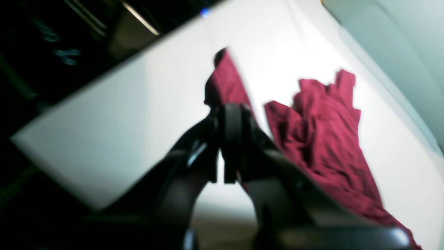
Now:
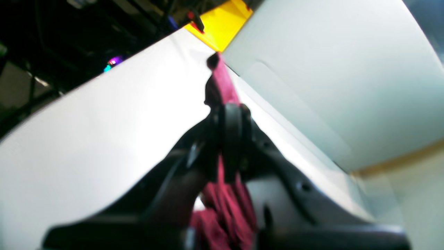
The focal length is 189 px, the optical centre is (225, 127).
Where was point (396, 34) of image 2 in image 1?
out of view
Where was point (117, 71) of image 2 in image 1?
[230, 5]
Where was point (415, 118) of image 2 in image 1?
out of view
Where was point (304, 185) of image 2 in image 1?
on the gripper
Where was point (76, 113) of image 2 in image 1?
[202, 35]
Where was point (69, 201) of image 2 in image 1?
[200, 101]
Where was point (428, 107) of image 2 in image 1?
out of view
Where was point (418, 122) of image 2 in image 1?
out of view
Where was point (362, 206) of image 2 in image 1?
out of view
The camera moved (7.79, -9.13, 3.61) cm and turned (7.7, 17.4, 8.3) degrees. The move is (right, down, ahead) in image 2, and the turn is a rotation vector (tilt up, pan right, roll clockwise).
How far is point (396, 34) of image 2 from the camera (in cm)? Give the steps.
In image 1: out of view, so can't triangulate
Depth by eye ≈ 50.0 cm
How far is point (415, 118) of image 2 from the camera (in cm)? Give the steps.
In image 1: out of view, so can't triangulate
Depth by eye ≈ 61.7 cm
